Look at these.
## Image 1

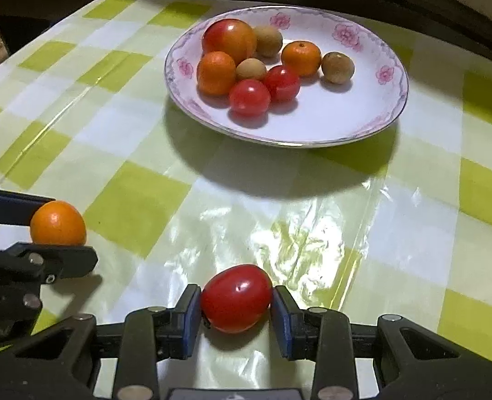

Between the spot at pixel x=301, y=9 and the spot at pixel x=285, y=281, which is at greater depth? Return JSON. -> {"value": "spot at pixel x=301, y=9"}
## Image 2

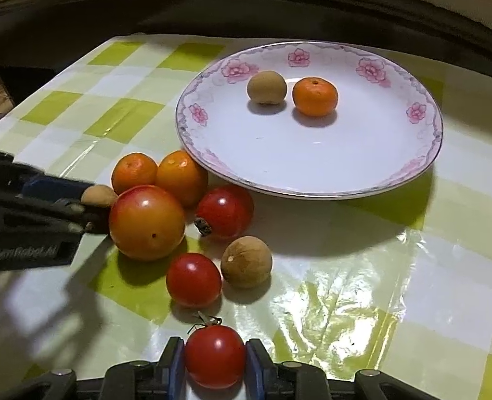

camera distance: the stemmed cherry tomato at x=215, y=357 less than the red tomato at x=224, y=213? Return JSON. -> {"value": true}
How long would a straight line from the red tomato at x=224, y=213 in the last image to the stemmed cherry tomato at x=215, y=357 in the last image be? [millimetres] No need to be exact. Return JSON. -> {"value_mm": 85}
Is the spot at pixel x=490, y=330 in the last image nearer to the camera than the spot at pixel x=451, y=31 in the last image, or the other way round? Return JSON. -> {"value": "spot at pixel x=490, y=330 in the last image"}
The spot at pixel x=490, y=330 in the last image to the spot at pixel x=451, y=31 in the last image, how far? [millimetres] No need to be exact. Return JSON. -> {"value_mm": 251}
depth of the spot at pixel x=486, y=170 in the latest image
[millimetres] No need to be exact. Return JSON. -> {"value_mm": 224}
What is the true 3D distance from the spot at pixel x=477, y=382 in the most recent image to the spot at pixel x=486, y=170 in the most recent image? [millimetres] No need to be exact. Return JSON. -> {"value_mm": 156}
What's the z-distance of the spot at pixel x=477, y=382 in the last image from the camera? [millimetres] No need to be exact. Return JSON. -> {"value_mm": 135}
